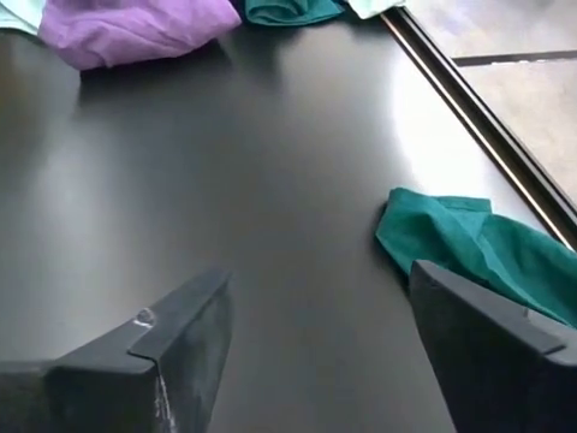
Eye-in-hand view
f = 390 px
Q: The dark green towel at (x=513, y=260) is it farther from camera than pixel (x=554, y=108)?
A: no
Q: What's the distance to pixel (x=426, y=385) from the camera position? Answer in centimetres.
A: 27.7 cm or so.
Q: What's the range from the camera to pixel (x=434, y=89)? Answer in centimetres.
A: Somewhere near 46.1 cm.
